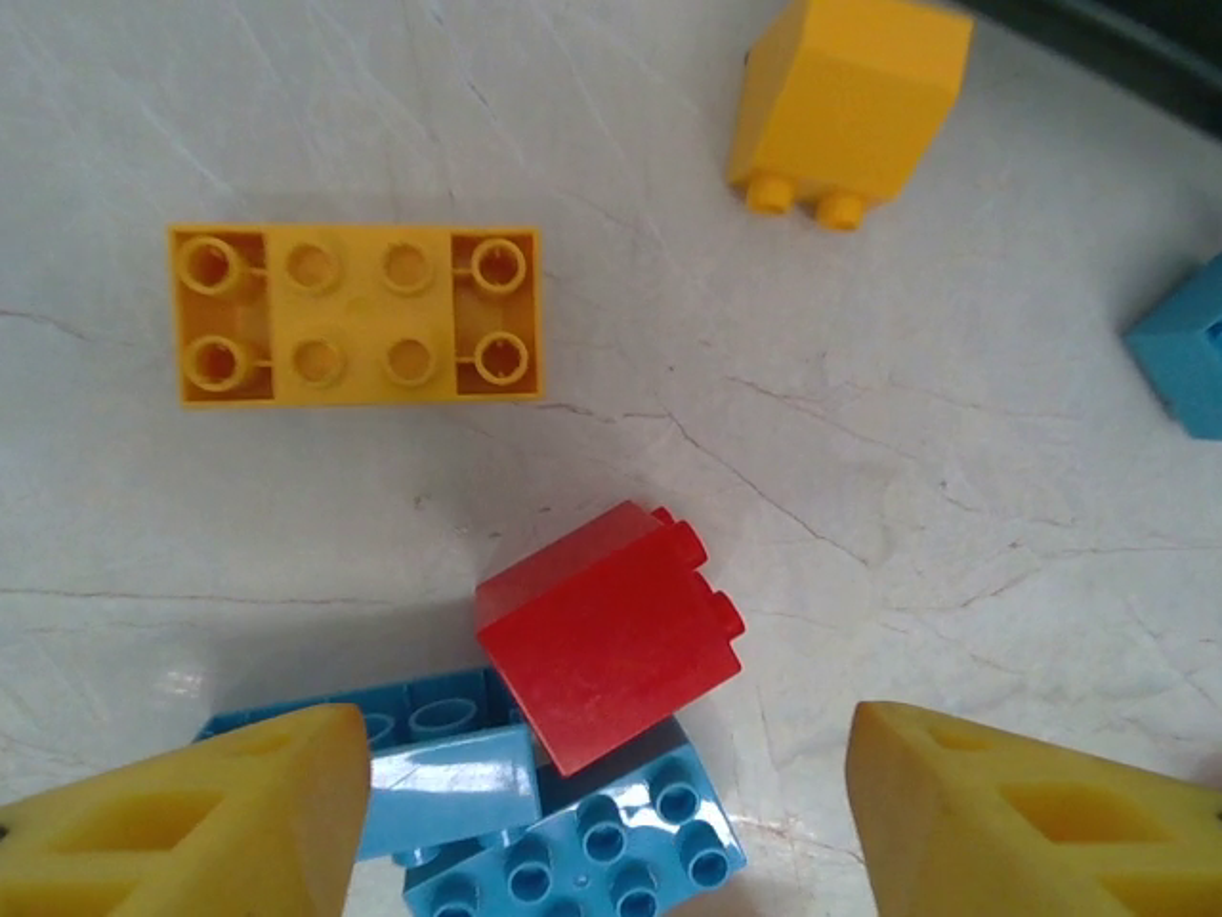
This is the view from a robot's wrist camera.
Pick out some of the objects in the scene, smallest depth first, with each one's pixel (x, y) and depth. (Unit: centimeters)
1. blue toy block: [453, 757], 13.0 cm
2. yellow toy block: [268, 316], 13.1 cm
3. red toy block: [610, 629], 13.2 cm
4. yellow toy block: [842, 100], 13.4 cm
5. blue toy block: [644, 830], 15.0 cm
6. blue toy block: [1179, 346], 16.4 cm

